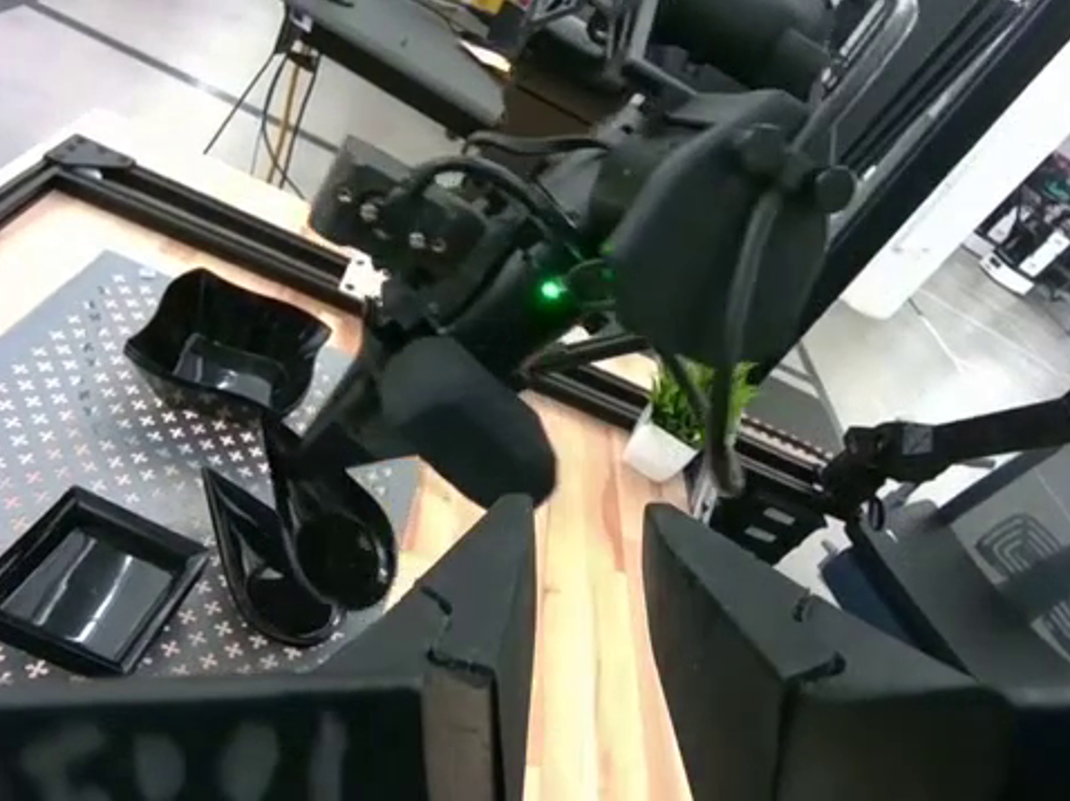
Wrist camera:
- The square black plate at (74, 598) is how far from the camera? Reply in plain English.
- The picture puts the square black plate at (74, 598) at a depth of 279 millimeters.
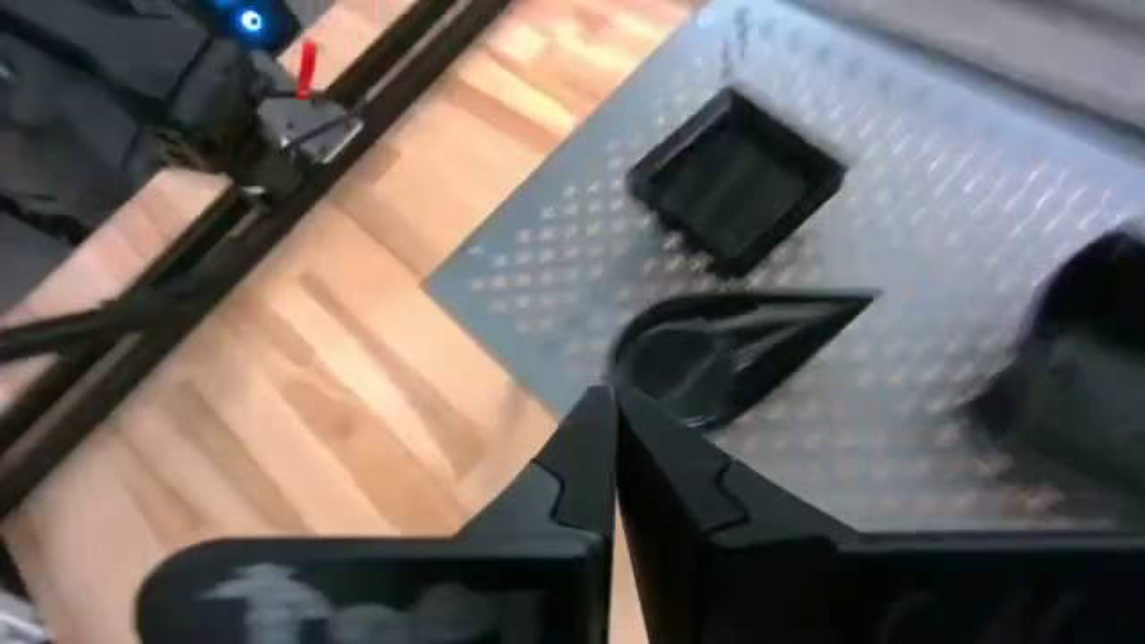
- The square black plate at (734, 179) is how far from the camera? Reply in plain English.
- The picture puts the square black plate at (734, 179) at a depth of 241 millimeters.
